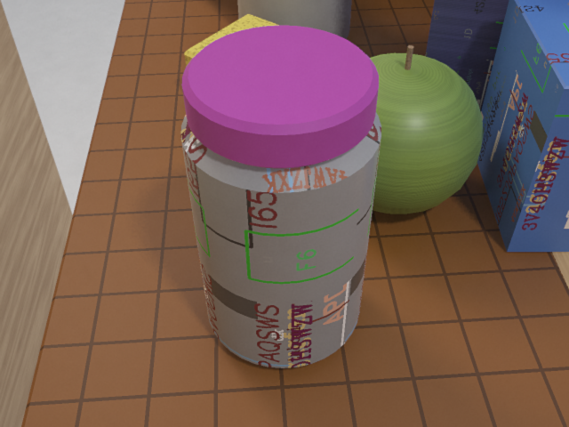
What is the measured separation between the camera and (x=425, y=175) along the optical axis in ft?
0.863

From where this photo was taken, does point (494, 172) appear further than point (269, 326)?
Yes

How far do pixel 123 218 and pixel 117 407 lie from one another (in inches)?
3.97

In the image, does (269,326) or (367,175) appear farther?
(269,326)

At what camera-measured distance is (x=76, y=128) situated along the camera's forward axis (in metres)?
1.871

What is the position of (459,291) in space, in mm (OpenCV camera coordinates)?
(75, 33, 271)

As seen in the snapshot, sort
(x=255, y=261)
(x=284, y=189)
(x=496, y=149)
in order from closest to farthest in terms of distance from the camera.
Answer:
1. (x=284, y=189)
2. (x=255, y=261)
3. (x=496, y=149)

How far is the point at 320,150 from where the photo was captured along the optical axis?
171mm

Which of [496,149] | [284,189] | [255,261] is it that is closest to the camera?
[284,189]

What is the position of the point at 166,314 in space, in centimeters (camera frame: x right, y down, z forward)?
(-4.9, 4.2, 26.3)

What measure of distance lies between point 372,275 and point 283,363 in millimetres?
65

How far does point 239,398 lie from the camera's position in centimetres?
23.5

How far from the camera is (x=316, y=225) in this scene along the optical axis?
0.187m

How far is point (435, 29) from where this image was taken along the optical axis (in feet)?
1.027

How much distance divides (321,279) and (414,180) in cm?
8.0

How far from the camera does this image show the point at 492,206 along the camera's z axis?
305 mm

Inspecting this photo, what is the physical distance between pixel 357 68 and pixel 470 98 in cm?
10.6

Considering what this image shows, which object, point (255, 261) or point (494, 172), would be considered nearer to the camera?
point (255, 261)

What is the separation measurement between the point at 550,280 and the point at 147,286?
0.175m

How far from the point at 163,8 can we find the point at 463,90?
27.0cm

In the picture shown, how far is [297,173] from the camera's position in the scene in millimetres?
176

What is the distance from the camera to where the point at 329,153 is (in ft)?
0.569

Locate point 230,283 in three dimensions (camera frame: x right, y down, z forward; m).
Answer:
(-0.018, 0.023, 0.211)
